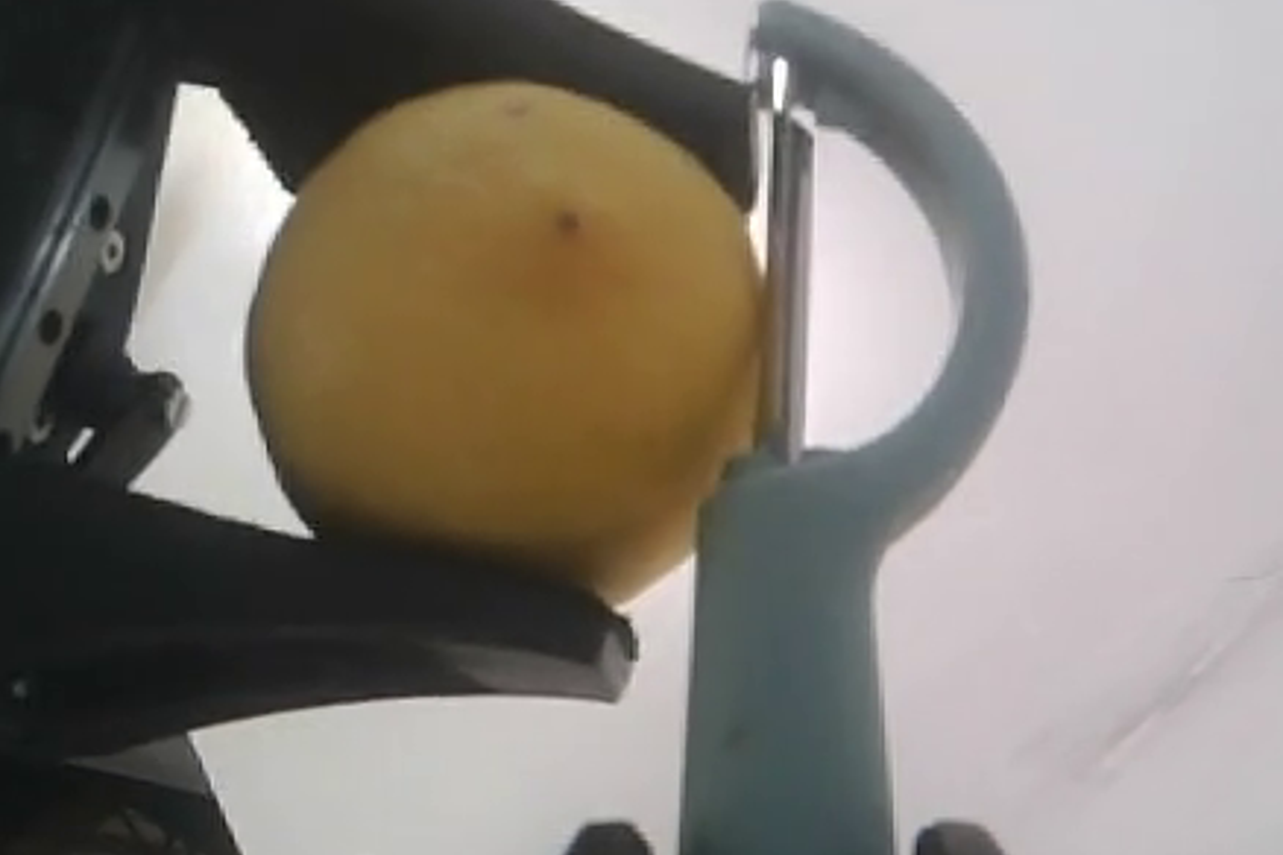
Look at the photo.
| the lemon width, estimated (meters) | 0.051 |
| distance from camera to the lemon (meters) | 0.139 |
